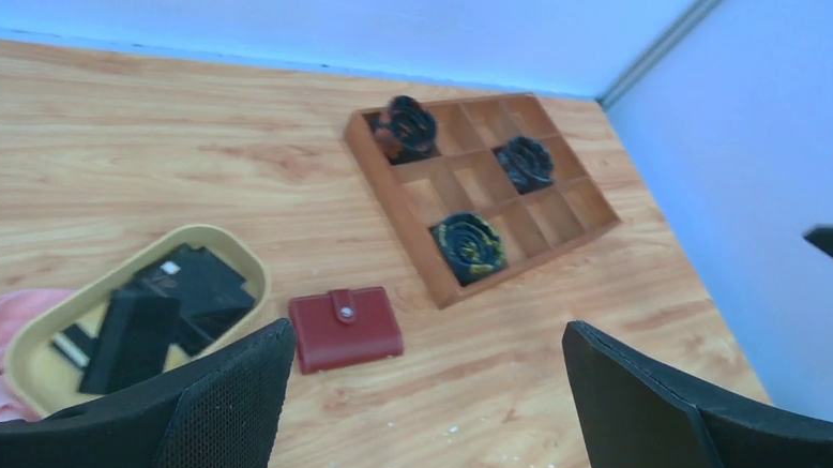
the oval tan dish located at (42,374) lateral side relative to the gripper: Left
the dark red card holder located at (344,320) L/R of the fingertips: Left
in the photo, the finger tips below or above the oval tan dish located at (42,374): Above
